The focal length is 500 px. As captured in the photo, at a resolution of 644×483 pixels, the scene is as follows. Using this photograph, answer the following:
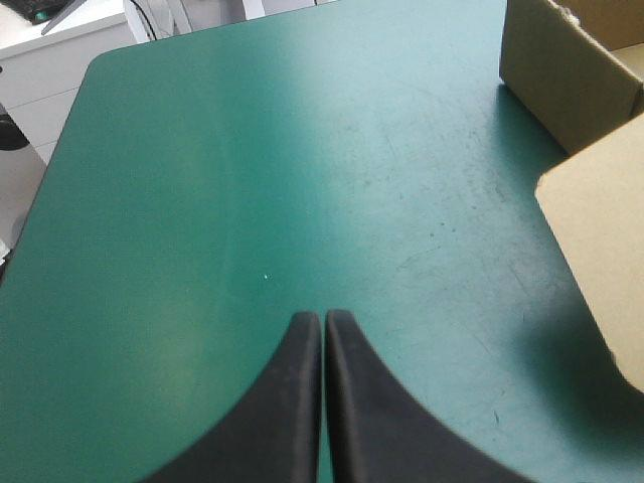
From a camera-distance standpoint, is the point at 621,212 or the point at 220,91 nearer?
the point at 621,212

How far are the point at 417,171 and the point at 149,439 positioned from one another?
0.915 feet

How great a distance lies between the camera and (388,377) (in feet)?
0.28

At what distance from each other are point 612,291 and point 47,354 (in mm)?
353

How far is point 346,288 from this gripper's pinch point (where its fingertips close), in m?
0.23

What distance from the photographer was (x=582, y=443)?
10.48 inches

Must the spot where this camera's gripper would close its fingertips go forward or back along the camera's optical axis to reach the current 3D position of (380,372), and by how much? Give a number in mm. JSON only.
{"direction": "back", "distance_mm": 32}

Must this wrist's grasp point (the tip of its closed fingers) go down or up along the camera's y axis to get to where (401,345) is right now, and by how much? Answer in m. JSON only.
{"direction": "down", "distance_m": 0.051}

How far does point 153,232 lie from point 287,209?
0.372ft

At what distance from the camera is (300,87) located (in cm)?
53.1

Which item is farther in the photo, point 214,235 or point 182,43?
point 182,43

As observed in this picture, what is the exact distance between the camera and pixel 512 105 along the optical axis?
1.508 feet

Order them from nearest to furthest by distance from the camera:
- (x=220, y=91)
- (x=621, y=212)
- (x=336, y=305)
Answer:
(x=621, y=212), (x=336, y=305), (x=220, y=91)

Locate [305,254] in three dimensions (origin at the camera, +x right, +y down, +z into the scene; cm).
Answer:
(-0.9, 2.9, 37.8)

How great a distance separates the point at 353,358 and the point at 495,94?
44.0 centimetres

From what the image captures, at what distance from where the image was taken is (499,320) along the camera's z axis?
1.047 ft

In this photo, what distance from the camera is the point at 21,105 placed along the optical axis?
110.9 cm

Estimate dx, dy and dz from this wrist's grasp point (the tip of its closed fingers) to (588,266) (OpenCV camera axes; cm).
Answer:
(13.2, -0.7, 12.7)

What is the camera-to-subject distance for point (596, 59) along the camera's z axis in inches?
13.32

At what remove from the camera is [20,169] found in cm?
142.4

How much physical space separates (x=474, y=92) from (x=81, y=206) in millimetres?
381

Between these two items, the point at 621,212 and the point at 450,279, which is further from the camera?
the point at 450,279

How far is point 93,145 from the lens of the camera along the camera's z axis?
51.2 centimetres

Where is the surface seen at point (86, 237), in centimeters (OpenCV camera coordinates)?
(-19.6, 1.8, 42.4)

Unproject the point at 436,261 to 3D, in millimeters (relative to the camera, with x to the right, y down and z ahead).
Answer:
(85, 32, 356)

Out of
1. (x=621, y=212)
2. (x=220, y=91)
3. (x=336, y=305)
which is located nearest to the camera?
(x=621, y=212)
